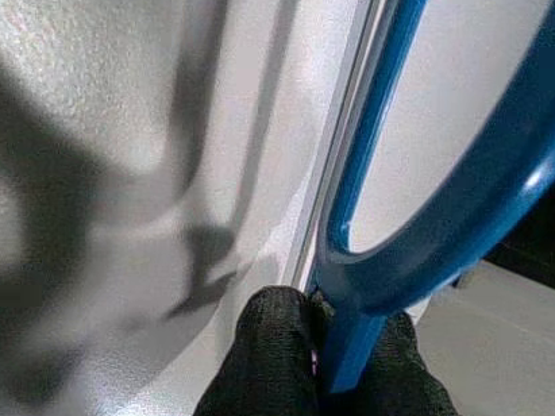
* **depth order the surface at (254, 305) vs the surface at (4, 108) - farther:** The surface at (254, 305).
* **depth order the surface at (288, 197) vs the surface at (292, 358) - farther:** The surface at (288, 197).
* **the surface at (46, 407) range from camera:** 8 cm.
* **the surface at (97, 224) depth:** 8 cm.
